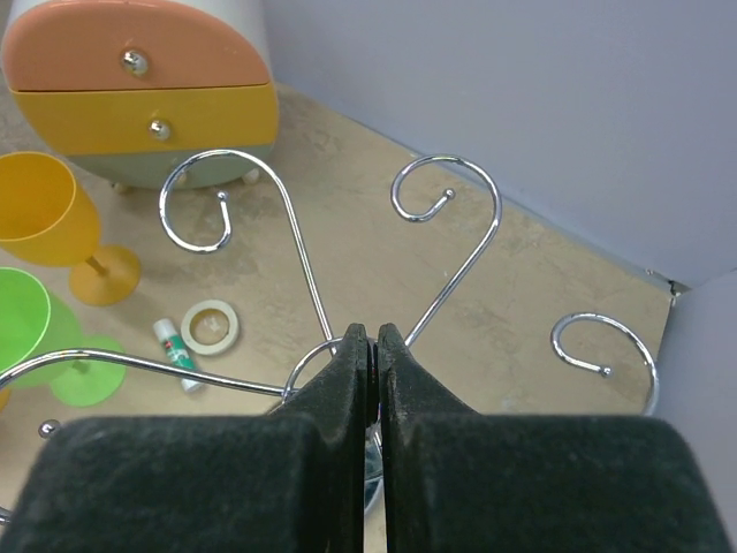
<question>How wide is the tape roll at (211, 327), so I know how far to open the claw?
A. 4.2cm
B. 1.9cm
C. 6.1cm
D. 2.8cm</question>
<answer>C. 6.1cm</answer>
<question>Estimate the camera's range to the tape roll at (211, 327).
A. 50.1cm
B. 25.5cm</question>
<answer>A. 50.1cm</answer>
<question>Distance of the glue stick at (165, 328) relative to the tape roll at (211, 327)?
A. 17.4cm
B. 9.1cm
C. 4.7cm
D. 2.5cm</question>
<answer>C. 4.7cm</answer>
